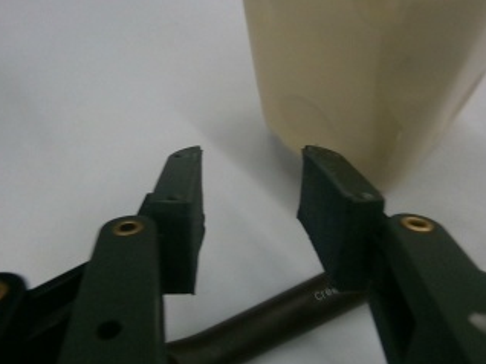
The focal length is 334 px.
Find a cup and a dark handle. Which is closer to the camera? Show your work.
Cup: at (364, 74), depth ≈ 10.2 cm
Dark handle: at (264, 320), depth ≈ 13.6 cm
Compare the depths: 10.2 < 13.6
Closer to the camera: cup
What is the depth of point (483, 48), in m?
0.104
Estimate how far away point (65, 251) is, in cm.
18.7
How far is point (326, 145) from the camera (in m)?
0.151
